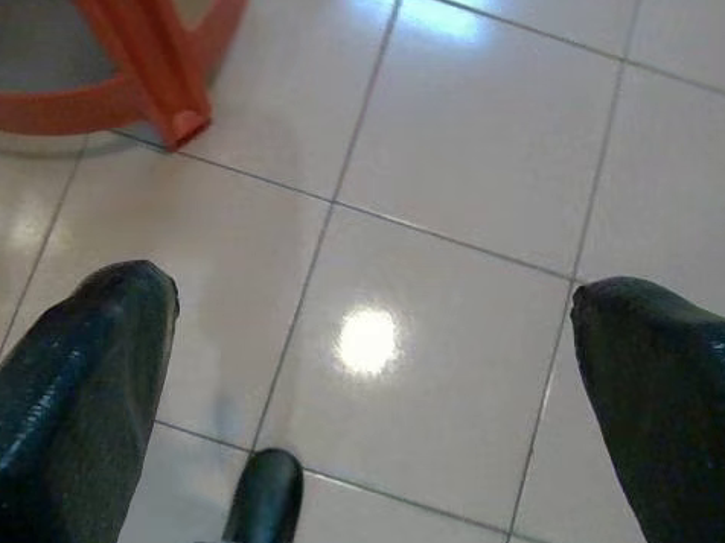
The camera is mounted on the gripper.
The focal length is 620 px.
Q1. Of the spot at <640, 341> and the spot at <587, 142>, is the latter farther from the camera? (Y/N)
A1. Y

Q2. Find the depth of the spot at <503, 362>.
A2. About 71.2 cm

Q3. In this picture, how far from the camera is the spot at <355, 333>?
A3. About 69.7 cm

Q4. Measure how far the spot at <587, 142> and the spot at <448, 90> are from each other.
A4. About 18.4 cm

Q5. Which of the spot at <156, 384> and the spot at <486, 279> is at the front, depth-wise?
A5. The spot at <156, 384>

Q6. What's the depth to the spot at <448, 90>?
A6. About 77.6 cm

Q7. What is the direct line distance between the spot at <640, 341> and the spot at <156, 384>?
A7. About 6.7 cm

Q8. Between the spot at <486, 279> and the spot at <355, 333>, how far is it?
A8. About 16.6 cm

